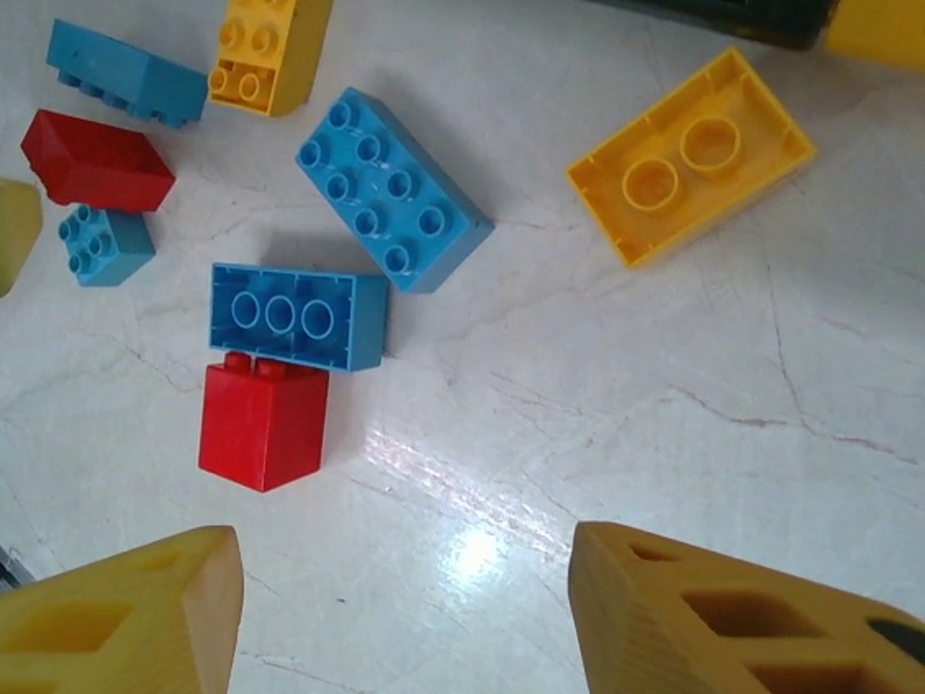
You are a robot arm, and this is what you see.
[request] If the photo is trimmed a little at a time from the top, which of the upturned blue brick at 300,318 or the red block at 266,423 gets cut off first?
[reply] the upturned blue brick
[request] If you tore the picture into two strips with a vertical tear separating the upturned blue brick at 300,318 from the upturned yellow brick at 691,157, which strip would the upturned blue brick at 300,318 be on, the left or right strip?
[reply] left
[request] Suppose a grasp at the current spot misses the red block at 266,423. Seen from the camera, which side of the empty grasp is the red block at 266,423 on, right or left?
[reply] left
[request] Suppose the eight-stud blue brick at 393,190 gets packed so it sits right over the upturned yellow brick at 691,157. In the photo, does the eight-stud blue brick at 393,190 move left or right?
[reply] right
